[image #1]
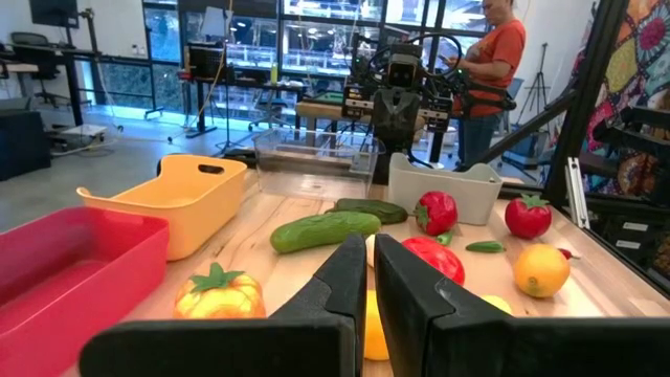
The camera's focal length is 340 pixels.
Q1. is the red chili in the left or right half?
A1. right

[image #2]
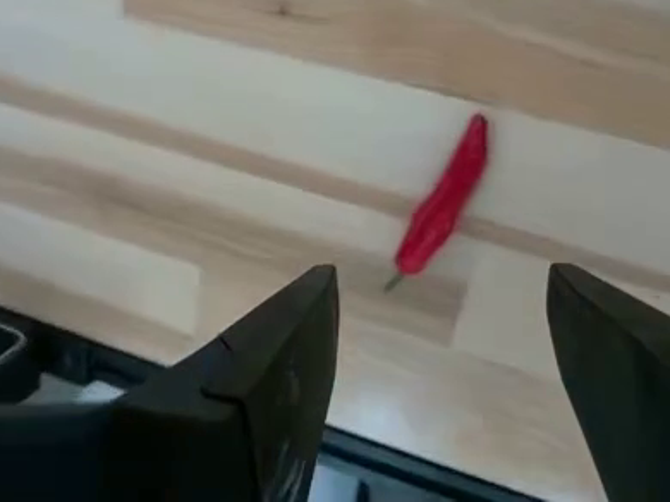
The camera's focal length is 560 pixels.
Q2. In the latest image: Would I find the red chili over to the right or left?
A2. right

